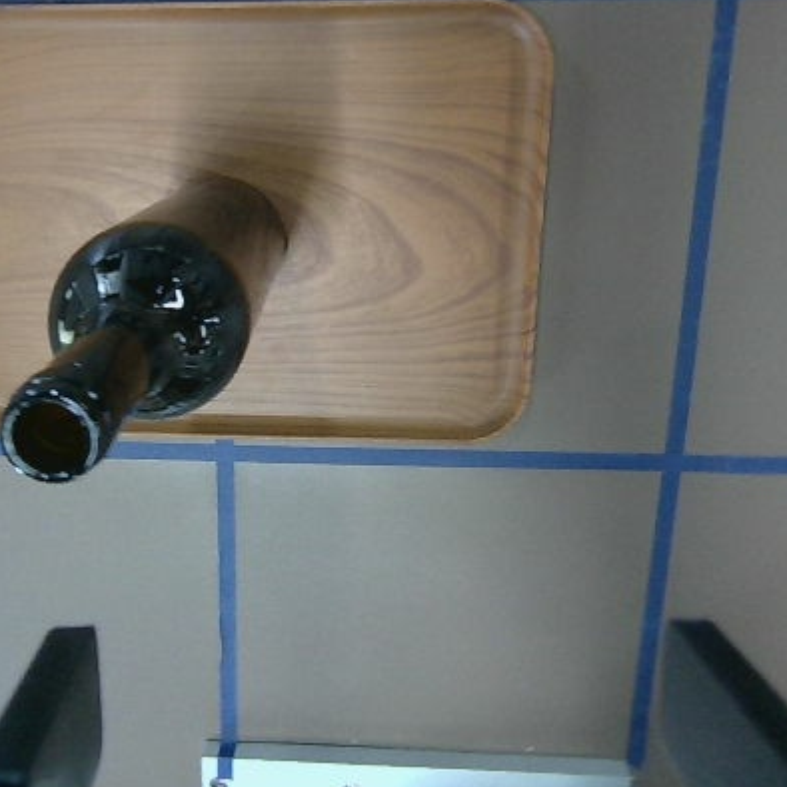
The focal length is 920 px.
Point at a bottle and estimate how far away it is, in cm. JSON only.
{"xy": [158, 302], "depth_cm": 31.4}
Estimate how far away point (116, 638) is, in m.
0.560
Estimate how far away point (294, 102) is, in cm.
46.6
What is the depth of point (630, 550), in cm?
51.5
